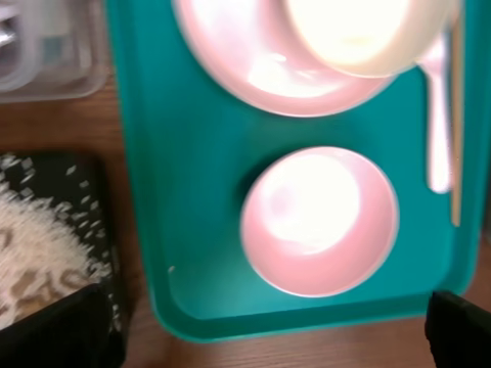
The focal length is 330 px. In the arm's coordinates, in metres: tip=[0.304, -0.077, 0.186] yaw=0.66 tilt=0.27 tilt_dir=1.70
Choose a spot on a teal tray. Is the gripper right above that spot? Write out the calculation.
Teal tray: at (204, 141)
Where the gripper would land: (237, 174)
Error right in the picture ≈ -0.027 m
Error up in the picture ≈ 0.027 m
Picture right, in the arm's axes = (cos(yaw), sin(yaw)) = (cos(0.66), sin(0.66)) = (0.790, 0.613)
Picture up, in the arm's axes = (-sin(yaw), cos(yaw)) = (-0.613, 0.790)
Move = error right × picture right + error up × picture up = -0.027 × (0.790, 0.613) + 0.027 × (-0.613, 0.790) = (-0.038, 0.005) m
Goal = tip + move = (0.304, -0.077) + (-0.038, 0.005) = (0.266, -0.072) m
Length of the move = √((-0.038)² + 0.005²) = 0.038 m
Lined up (within 0.02 m)? 0.038 ≥ 0.02, so no
